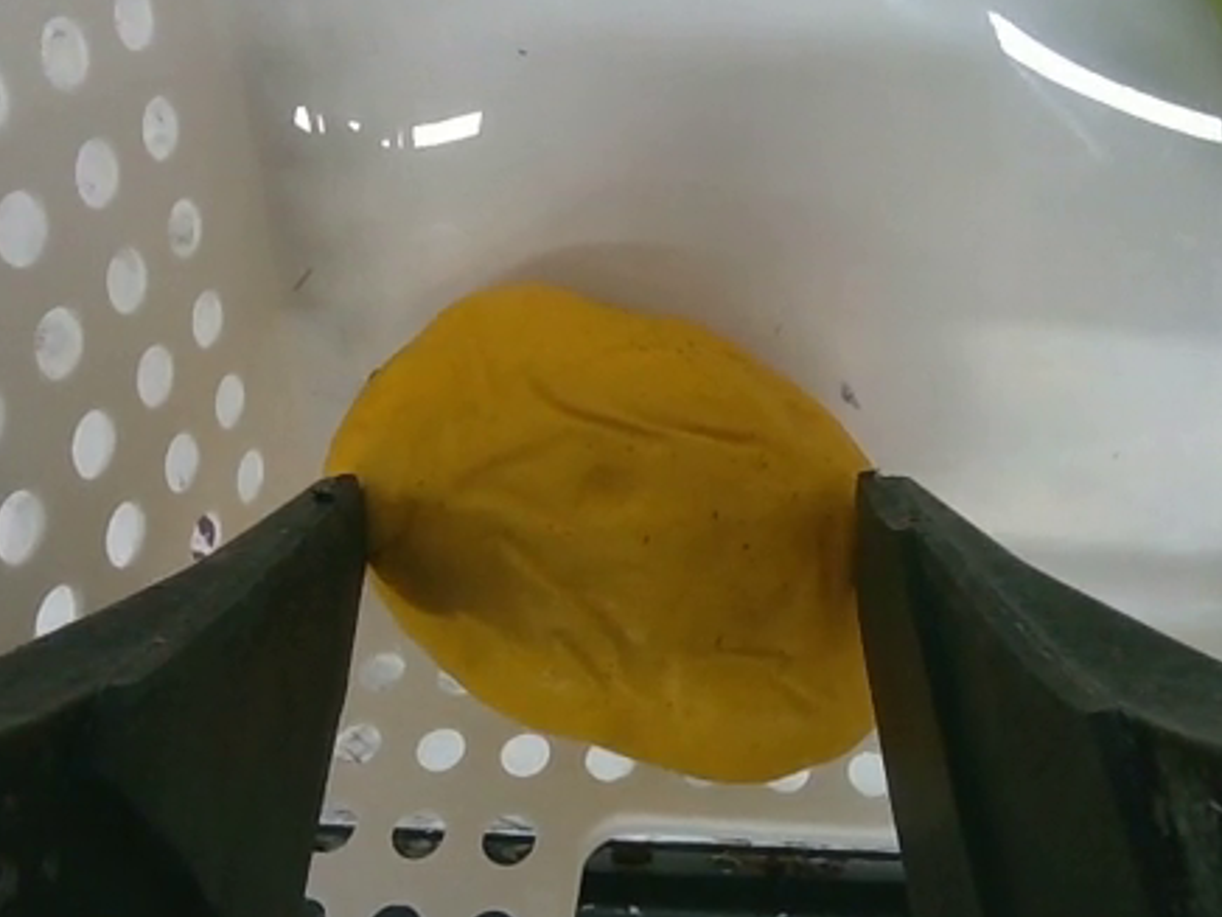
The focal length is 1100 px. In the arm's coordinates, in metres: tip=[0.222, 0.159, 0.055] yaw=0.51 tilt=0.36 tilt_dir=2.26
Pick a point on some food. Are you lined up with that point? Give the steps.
Food: at (615, 506)
Spot straight below the gripper: (626, 505)
Offset right in the picture ≈ -0.001 m
Offset up in the picture ≈ 0.004 m
Picture right, in the arm's axes = (cos(yaw), sin(yaw)) = (cos(0.51), sin(0.51)) = (0.873, 0.488)
Picture up, in the arm's axes = (-sin(yaw), cos(yaw)) = (-0.488, 0.873)
Move = offset right × picture right + offset up × picture up = -0.001 × (0.873, 0.488) + 0.004 × (-0.488, 0.873) = (-0.003, 0.003) m
New position = tip + move = (0.222, 0.159) + (-0.003, 0.003) = (0.219, 0.162) m
Length of the move = √((-0.003)² + 0.003²) = 0.004 m
Lined up (within 0.02 m)? 0.004 < 0.02, so yes
